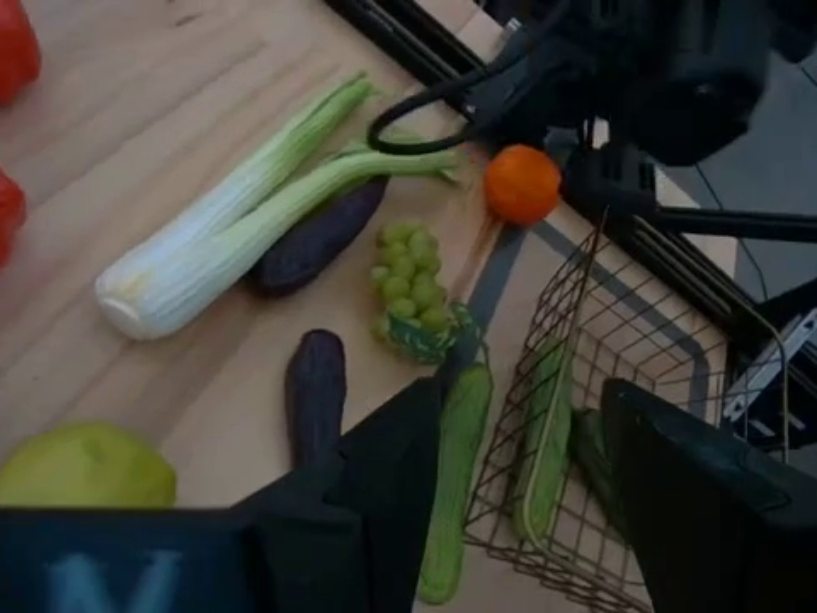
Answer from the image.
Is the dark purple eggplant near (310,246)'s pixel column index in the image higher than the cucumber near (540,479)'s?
no
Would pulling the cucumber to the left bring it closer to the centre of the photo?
yes
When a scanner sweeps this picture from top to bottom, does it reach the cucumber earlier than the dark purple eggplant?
no
